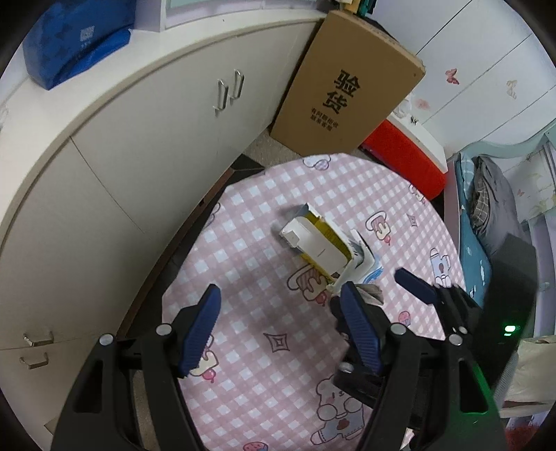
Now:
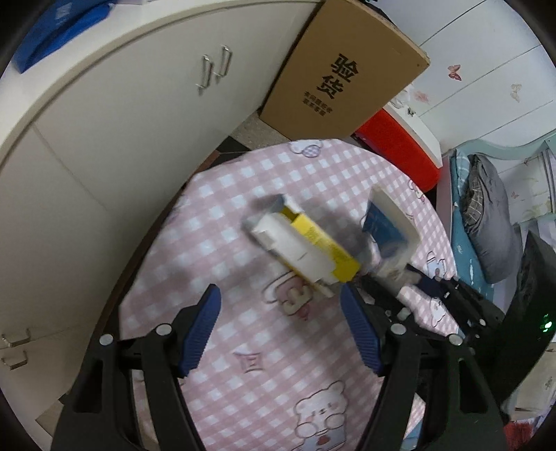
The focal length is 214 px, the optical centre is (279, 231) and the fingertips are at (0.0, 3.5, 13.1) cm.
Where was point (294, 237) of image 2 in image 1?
[315, 236]
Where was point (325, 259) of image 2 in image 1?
[339, 255]
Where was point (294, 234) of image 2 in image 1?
[315, 233]
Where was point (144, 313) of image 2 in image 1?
[186, 300]
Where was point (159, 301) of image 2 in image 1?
[199, 290]
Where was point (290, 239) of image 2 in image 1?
[311, 238]
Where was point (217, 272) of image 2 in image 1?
[248, 265]
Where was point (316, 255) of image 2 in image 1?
[332, 251]
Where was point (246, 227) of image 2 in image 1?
[272, 228]
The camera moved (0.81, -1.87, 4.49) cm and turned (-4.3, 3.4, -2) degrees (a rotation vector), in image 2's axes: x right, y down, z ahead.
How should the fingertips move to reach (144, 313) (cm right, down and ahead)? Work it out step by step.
Same point in image 1: (186, 300)
Lens distortion: too large to triangulate
Depth by eye ≈ 14.8 cm
Right of the camera ≈ -11.7 cm
Down from the camera ≈ 7.1 cm
Offset = (right, down, depth) - fingertips = (-11.7, 7.1, 14.8) - (0.0, 3.5, 13.1) = (-11.7, 3.6, 1.7) cm
Between the fingers? no
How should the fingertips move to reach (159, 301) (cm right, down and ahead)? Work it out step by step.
Same point in image 1: (199, 290)
Lens distortion: too large to triangulate
Depth by eye ≈ 15.6 cm
Right of the camera ≈ -10.3 cm
Down from the camera ≈ 6.0 cm
Offset = (right, down, depth) - fingertips = (-10.3, 6.0, 15.6) - (0.0, 3.5, 13.1) = (-10.3, 2.5, 2.5) cm
Between the fingers? no
